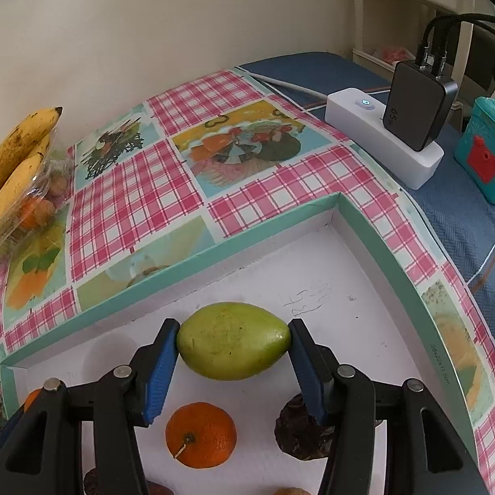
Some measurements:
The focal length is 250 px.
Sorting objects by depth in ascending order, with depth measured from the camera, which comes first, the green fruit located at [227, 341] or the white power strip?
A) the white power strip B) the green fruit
B
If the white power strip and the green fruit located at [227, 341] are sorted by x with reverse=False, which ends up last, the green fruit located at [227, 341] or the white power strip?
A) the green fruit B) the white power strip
B
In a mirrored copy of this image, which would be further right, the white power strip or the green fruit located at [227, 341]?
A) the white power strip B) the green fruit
B
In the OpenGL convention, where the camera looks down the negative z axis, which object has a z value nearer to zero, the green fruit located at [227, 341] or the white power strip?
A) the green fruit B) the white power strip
A
